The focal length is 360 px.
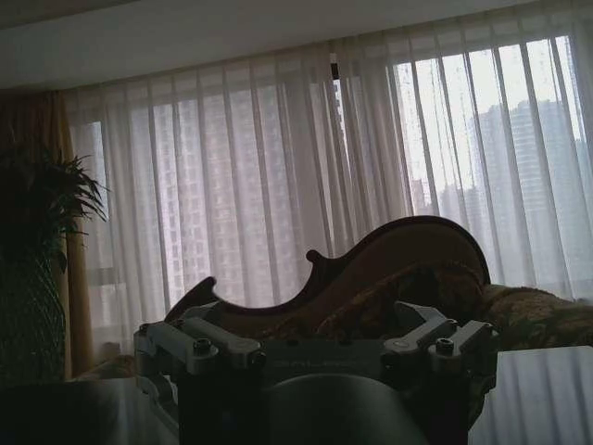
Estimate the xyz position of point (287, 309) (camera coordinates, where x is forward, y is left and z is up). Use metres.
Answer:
(1.755, 0.023, -0.406)

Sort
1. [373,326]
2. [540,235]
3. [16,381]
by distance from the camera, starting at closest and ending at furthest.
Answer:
[373,326] < [16,381] < [540,235]

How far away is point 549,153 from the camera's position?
222.2 cm

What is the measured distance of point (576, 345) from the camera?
2.746 ft

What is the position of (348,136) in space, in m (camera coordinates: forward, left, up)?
(2.399, -0.373, 0.587)

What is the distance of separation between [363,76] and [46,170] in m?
1.96

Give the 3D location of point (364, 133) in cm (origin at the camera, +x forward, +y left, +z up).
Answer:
(239.4, -47.7, 60.5)

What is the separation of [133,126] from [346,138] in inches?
59.64

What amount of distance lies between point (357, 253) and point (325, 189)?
73.2 centimetres

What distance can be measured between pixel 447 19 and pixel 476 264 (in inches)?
67.43

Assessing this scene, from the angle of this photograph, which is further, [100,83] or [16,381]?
[100,83]

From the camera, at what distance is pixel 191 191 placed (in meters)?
2.49

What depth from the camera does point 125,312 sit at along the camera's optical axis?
8.215 ft

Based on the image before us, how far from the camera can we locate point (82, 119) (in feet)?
8.67

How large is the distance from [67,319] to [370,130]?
2395 millimetres

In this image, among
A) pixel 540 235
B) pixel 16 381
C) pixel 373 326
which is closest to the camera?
pixel 373 326

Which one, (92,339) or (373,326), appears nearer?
(373,326)

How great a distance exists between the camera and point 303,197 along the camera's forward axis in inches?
94.35

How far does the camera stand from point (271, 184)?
95.53 inches

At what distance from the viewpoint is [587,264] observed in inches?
84.67

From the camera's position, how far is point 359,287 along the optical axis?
1.67 metres

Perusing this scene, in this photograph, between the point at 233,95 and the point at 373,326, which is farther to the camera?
the point at 233,95

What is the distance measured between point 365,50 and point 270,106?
0.74 m
